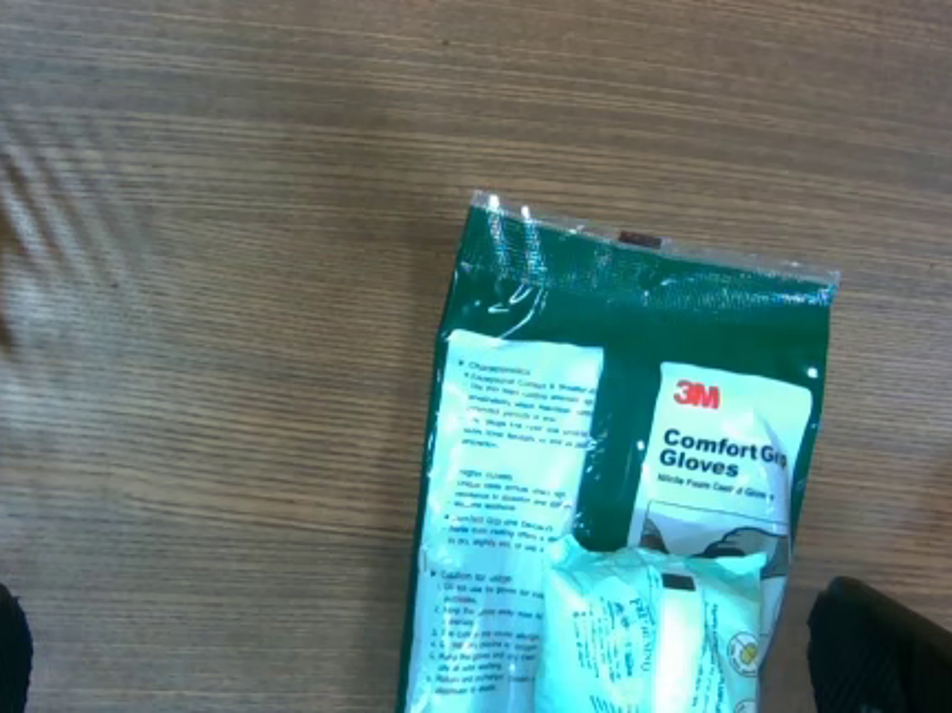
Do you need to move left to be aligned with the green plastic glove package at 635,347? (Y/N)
N
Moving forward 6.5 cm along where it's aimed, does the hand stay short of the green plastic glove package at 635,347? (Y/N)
Y
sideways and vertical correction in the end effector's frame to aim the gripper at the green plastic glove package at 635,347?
right 6.5 cm / down 2.5 cm
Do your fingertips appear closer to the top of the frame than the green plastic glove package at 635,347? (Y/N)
N
